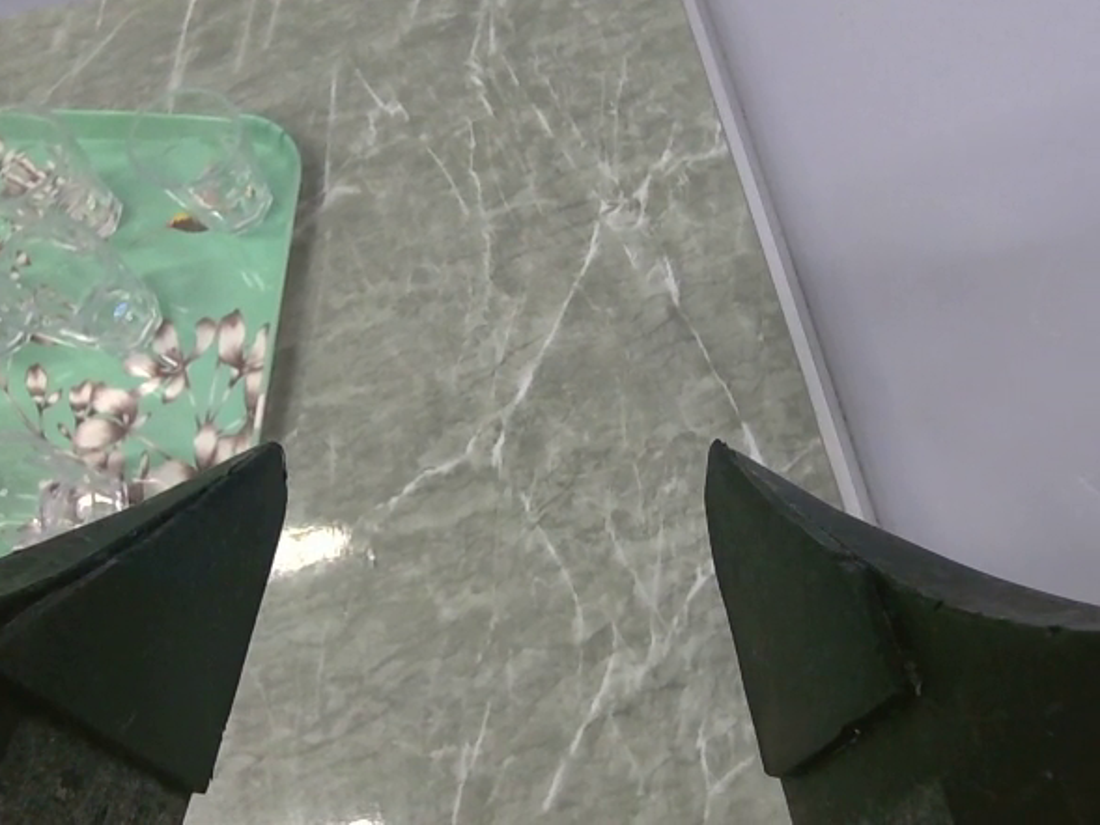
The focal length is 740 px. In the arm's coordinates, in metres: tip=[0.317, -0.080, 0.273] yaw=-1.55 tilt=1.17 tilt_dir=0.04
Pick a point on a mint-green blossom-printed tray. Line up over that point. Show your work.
Mint-green blossom-printed tray: at (163, 415)
Going straight down, the gripper lands at: (539, 548)
Error right in the picture ≈ -0.218 m
Error up in the picture ≈ 0.076 m
Picture right, in the arm's axes = (cos(yaw), sin(yaw)) = (cos(-1.55), sin(-1.55)) = (0.021, -1.000)
Picture up, in the arm's axes = (-sin(yaw), cos(yaw)) = (1.000, 0.021)
Move = error right × picture right + error up × picture up = -0.218 × (0.021, -1.000) + 0.076 × (1.000, 0.021) = (0.071, 0.220) m
New position = tip + move = (0.317, -0.080) + (0.071, 0.220) = (0.388, 0.140) m
Length of the move = √(0.071² + 0.220²) = 0.231 m
Lined up before the move (within 0.02 m)? 0.231 ≥ 0.02, so no
